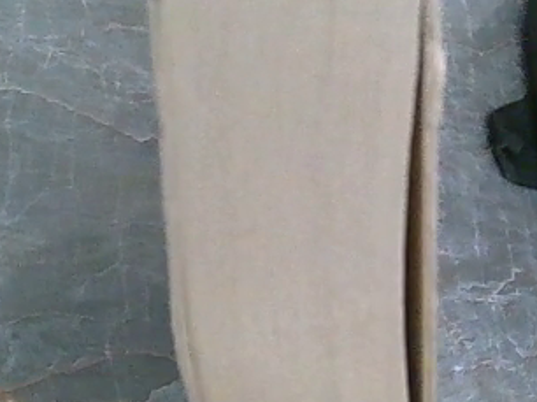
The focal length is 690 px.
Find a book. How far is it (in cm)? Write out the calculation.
Location: (295, 43)
Edges: (167, 251), (434, 251)
Span in pixels = 434 − 167 = 267 px
Actual span ≈ 1.8 cm
Depth = focal length × actual span ÷ span in pixels = 690 × 1.8 ÷ 267 = 4.7 cm
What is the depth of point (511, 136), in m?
0.35
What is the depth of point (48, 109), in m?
0.23
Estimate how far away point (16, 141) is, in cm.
22.5
